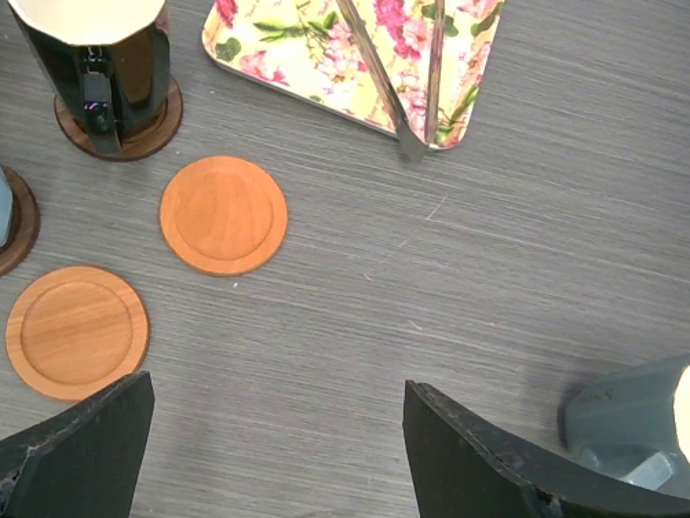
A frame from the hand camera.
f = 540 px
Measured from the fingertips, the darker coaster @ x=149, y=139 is 29.3 cm away.
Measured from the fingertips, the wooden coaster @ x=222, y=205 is 25.6 cm away.
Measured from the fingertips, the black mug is 23.5 cm away.
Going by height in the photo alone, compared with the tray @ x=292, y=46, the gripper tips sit lower.
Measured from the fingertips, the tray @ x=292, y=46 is 36.0 cm away.
